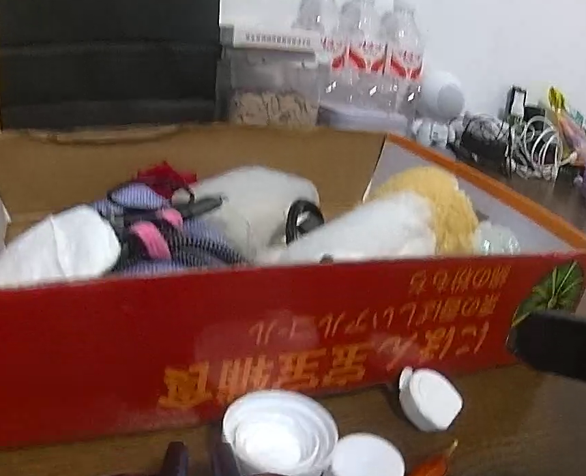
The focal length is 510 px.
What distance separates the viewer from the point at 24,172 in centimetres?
31.9

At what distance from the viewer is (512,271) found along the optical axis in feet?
0.707

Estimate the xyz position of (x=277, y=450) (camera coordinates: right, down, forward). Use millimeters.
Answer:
(-4, 71, 160)

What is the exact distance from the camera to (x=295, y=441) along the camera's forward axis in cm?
16.6

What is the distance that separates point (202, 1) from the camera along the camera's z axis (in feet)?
1.589

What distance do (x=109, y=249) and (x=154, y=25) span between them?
1.219 feet

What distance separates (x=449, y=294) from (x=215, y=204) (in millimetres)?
120

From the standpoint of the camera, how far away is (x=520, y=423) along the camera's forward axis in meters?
0.216

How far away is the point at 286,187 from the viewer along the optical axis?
1.068 feet

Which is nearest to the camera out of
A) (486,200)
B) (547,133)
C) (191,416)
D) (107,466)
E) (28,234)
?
(107,466)

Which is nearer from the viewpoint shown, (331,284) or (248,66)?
(331,284)

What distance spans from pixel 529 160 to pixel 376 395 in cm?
70.8

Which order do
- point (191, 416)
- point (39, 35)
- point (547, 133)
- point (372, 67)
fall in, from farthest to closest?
point (547, 133) > point (372, 67) > point (39, 35) > point (191, 416)

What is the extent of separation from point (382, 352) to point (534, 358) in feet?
0.237

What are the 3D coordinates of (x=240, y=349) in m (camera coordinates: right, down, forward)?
(-0.018, 0.038, 0.171)

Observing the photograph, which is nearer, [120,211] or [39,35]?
[120,211]

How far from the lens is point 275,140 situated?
0.393 metres

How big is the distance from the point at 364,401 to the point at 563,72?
3.023ft

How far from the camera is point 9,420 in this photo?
14.6 cm

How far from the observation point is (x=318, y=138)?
407 millimetres

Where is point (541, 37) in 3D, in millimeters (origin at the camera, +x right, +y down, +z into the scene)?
(469, -383, 815)

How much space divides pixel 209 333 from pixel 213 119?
1.362 ft
